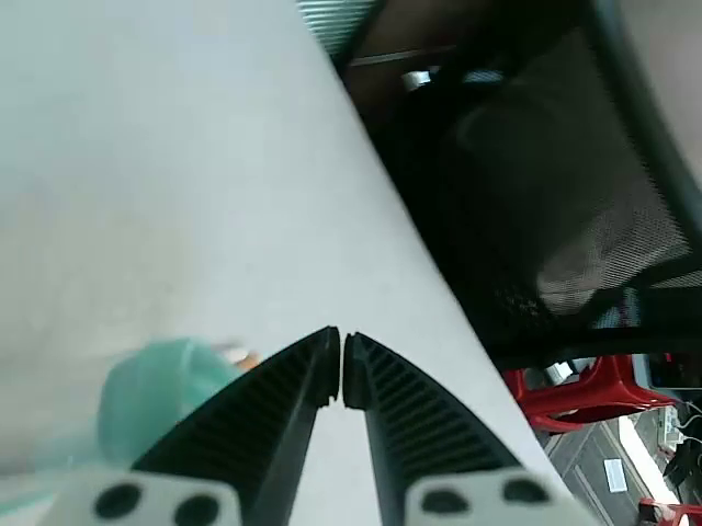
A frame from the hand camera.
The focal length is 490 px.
Seen from the camera, the surface at (x=340, y=202) lies at a depth of 47.1 centimeters.
The camera is separated from the surface at (x=672, y=61) by 52.3 centimeters.
As for the surface at (x=428, y=287) and the surface at (x=612, y=427), the farther away is the surface at (x=612, y=427).
The camera is separated from the surface at (x=421, y=45) by 129.7 centimeters.
The z-distance from the camera to the surface at (x=380, y=30) is 113.8 centimeters.
The surface at (x=355, y=30) sits 114.6 centimeters from the camera.
From the surface at (x=612, y=427) to the surface at (x=421, y=45) it is 159.0 centimeters.
